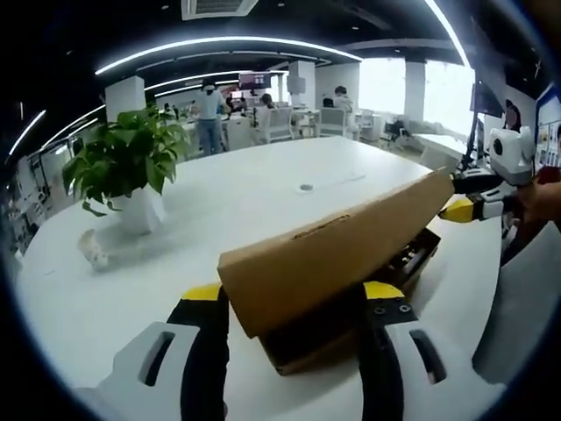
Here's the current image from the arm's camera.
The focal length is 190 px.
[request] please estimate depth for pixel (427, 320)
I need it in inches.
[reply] 7.3 inches
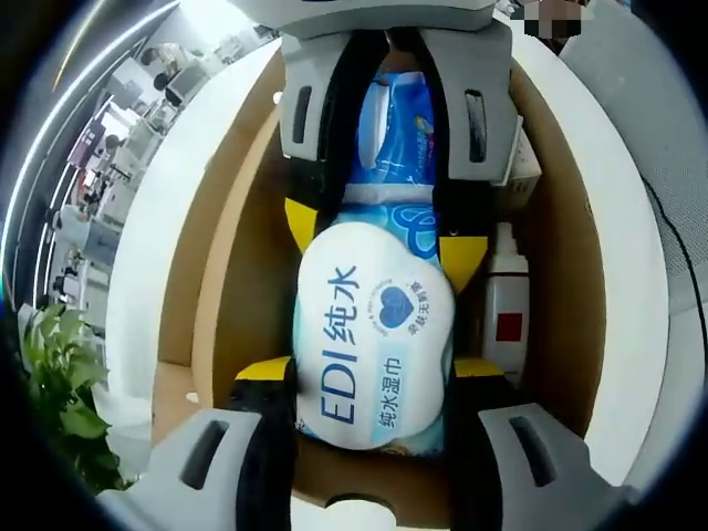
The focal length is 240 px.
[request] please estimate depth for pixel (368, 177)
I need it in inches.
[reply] 4.9 inches
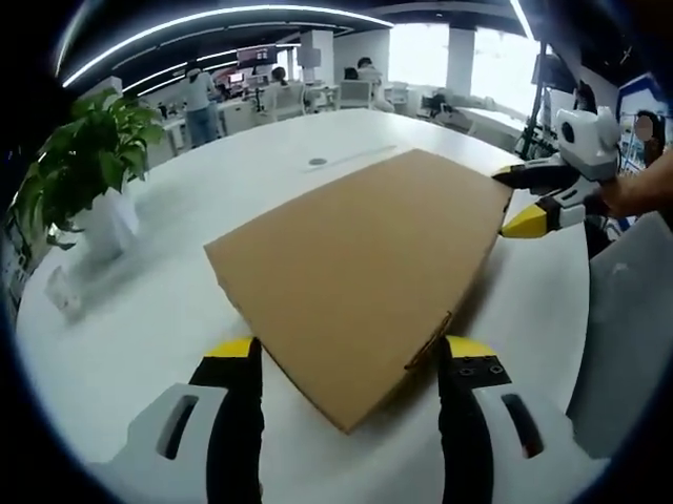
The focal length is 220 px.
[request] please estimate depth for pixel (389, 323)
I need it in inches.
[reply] 4.1 inches
